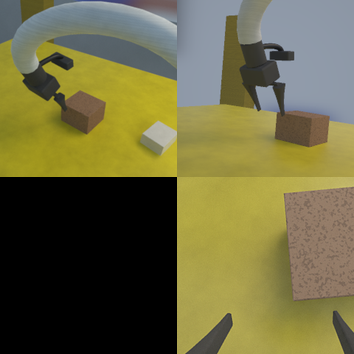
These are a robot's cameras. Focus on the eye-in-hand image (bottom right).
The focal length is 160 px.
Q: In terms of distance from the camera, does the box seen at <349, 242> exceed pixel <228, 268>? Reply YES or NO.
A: NO
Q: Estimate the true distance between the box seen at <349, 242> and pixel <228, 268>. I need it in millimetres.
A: Around 149 mm.
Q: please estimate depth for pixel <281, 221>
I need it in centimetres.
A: Close to 22.2 cm.
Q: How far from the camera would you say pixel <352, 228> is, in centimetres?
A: Close to 13.1 cm.
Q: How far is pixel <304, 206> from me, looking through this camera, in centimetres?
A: Somewhere near 14.4 cm.
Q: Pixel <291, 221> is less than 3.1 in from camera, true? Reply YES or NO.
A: NO
